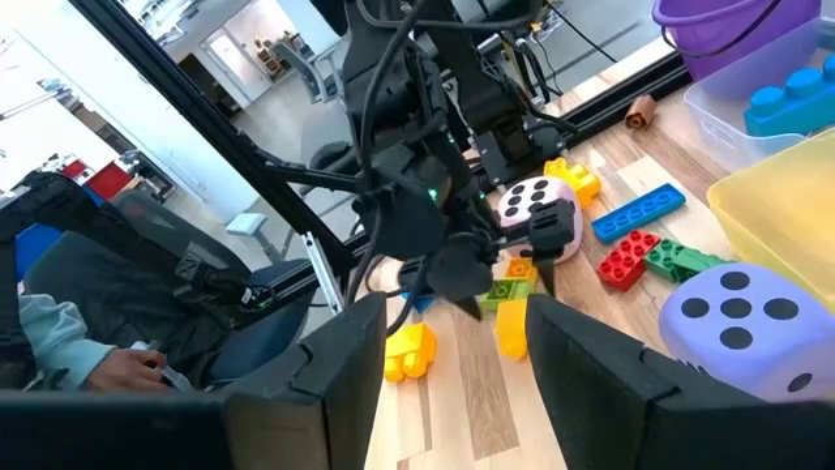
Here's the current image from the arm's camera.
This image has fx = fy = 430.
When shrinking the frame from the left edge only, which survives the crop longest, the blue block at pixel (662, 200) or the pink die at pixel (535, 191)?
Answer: The blue block
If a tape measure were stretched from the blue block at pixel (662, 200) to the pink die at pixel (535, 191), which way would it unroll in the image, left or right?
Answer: Left
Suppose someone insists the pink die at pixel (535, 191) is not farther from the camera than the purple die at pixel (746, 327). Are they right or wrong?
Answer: Wrong
